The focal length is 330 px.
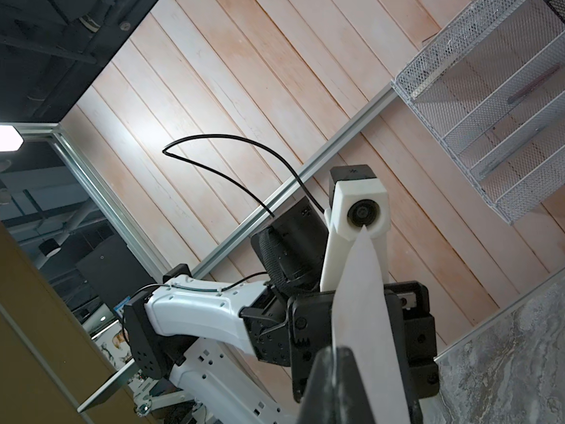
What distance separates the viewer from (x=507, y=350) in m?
0.494

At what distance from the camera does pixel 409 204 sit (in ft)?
2.125

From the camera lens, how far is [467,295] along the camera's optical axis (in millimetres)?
639

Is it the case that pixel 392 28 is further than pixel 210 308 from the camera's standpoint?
Yes

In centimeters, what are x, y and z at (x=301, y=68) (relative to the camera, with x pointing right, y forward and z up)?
(4.2, 67.4, 28.1)

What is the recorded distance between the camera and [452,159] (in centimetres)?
57.2

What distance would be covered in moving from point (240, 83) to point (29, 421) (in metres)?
2.052

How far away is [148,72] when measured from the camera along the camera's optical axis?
79.3 centimetres

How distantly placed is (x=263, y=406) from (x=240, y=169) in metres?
0.438

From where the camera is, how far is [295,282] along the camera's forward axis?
1.023 ft

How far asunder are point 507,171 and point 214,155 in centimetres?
60.2

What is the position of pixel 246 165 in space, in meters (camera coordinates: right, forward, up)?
(-0.075, 0.755, 0.100)

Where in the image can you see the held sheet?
(363, 307)

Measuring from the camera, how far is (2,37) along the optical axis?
2047 millimetres

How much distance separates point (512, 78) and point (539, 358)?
0.402 metres

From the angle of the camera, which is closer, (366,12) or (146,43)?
(366,12)

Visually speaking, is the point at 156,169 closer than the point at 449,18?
No

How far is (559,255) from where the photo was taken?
56.3cm
